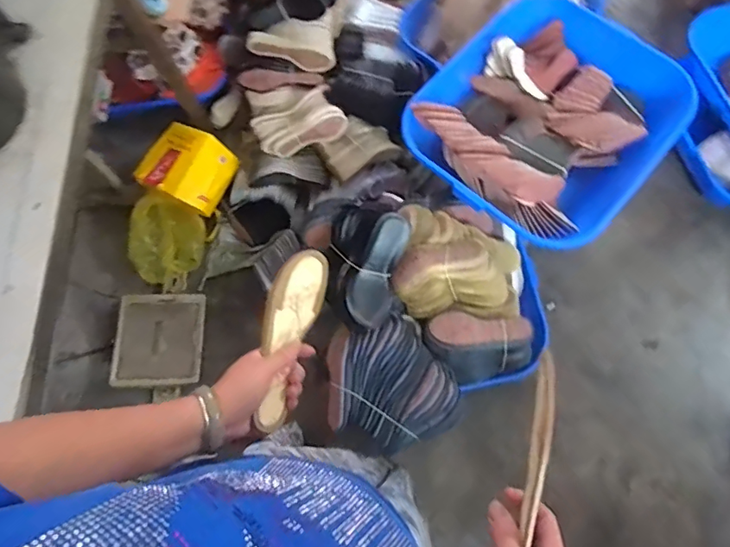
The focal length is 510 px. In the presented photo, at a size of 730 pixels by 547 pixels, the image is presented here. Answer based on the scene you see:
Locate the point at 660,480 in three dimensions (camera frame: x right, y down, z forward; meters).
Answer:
(0.796, 0.554, 1.382)

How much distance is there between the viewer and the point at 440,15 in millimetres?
1728

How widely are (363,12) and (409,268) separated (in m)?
1.010

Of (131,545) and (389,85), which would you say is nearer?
(131,545)

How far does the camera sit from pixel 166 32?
1515 mm

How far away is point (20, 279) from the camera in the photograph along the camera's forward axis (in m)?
0.769

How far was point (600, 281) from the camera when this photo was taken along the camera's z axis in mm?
1534

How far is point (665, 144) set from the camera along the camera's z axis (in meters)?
1.147

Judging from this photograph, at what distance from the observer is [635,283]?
1511 mm

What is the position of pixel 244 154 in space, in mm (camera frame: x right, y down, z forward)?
(-379, -379, 1599)

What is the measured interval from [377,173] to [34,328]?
1.019 m

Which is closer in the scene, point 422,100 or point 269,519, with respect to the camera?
point 269,519

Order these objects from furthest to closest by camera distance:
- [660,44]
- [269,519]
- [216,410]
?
[660,44]
[216,410]
[269,519]

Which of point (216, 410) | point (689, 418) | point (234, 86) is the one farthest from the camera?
point (234, 86)

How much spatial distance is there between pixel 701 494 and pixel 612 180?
2.947 feet

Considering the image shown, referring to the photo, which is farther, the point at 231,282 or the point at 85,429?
the point at 231,282

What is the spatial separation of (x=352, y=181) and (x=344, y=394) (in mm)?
641

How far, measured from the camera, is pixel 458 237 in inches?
46.46

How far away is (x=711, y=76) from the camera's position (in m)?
1.479

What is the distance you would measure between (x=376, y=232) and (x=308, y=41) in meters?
0.704

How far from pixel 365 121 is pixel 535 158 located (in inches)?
21.90

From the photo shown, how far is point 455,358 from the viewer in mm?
1152

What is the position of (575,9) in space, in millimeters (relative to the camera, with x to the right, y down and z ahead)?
(544, -681, 1256)
